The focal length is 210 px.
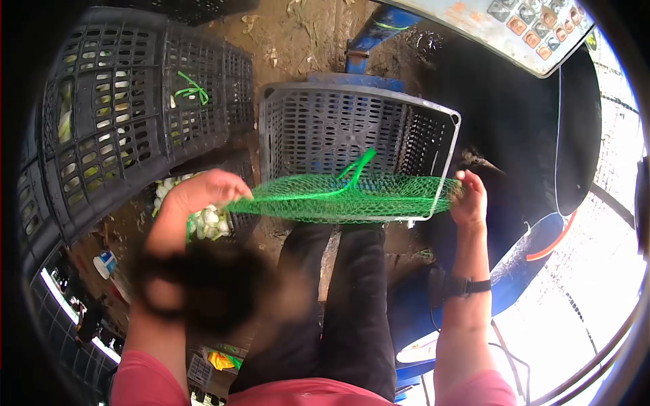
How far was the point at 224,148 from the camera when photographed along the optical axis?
624mm

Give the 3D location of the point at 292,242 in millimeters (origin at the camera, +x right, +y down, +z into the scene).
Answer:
(-149, 114, 718)

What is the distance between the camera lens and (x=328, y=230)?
823mm

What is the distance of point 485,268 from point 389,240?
26.32 inches

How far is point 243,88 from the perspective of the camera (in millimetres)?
539

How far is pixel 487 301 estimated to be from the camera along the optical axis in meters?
0.259

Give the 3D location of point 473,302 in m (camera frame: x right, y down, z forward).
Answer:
(0.229, 0.154, 0.264)

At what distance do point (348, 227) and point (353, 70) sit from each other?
1.814 feet

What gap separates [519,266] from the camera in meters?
0.707

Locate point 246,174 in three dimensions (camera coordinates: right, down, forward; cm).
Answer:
(-33.0, -13.2, 72.5)

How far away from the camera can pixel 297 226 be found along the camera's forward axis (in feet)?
2.641

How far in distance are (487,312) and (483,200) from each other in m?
0.207

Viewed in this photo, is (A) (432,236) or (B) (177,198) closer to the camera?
(B) (177,198)

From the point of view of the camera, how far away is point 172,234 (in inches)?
10.19

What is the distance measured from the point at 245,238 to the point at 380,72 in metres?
0.733

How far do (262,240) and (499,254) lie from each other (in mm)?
893

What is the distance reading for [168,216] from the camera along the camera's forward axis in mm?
249

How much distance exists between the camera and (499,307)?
827 millimetres

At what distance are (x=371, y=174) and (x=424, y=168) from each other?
0.585 feet
